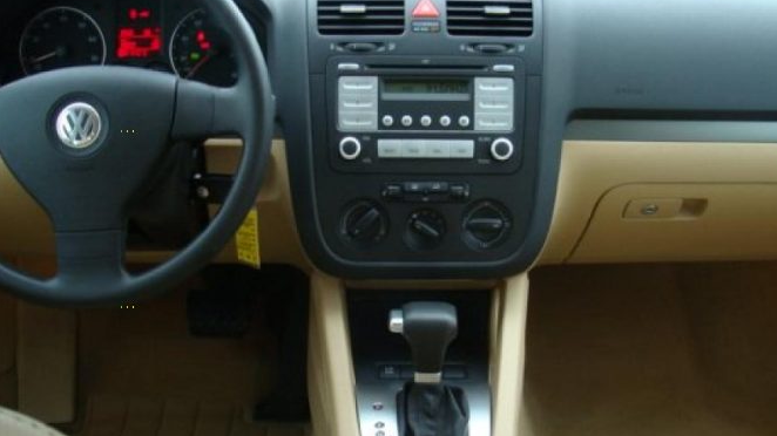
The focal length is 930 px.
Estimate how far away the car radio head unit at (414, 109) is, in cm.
131.4
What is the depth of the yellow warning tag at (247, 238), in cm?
130.7
